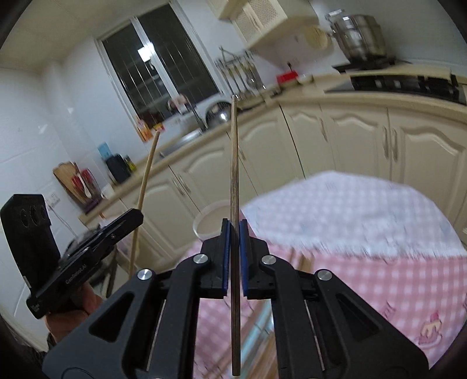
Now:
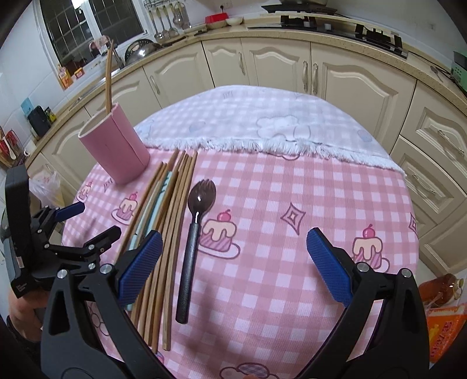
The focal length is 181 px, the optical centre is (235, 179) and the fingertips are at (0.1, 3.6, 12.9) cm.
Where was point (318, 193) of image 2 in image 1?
[407, 291]
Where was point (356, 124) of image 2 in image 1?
[439, 213]
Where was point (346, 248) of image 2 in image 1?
[416, 331]
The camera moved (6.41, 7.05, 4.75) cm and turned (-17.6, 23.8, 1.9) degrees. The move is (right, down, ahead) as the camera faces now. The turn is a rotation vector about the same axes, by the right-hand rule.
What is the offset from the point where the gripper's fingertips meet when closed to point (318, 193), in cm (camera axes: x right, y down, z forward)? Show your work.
Same point in image 1: (407, 291)
Lens distortion: too large to triangulate
Depth by eye ≈ 18.0 cm
Right of the camera ≈ 9.0 cm
Down from the camera ≈ 1.5 cm
Offset = (right, down, depth) − fingertips = (9.0, 1.5, 18.0) − (0.1, 3.6, 12.9) = (8.9, -2.1, 5.1) cm
Between the fingers? no
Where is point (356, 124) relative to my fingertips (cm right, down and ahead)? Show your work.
Same point in image 1: (439, 213)
Lens distortion: too large to triangulate
Depth by eye ≈ 23.1 cm
Right of the camera ≈ 19.3 cm
Down from the camera ≈ -8.8 cm
Offset = (right, down, depth) − fingertips = (19.3, -8.8, 23.1) − (0.1, 3.6, 12.9) = (19.2, -12.4, 10.2) cm
Between the fingers? no
